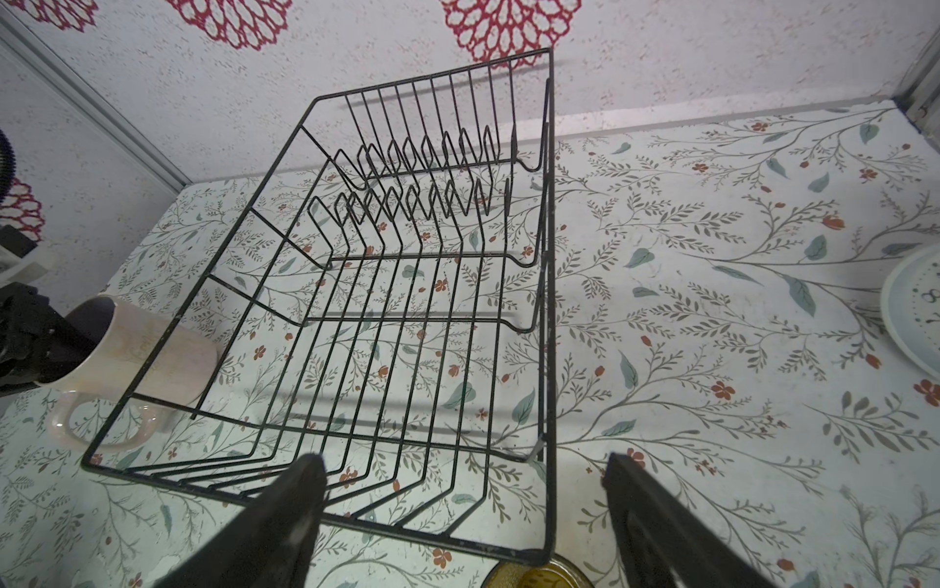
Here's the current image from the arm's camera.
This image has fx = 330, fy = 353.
(1) Is a small leftward camera yaw a good way to centre the mug @ (125,329)?
Solution: yes
(2) Imagine wiping the image blank with a sideways stroke beginning at the left border. Does the mug @ (125,329) vanish ahead of the centre point?
Solution: yes
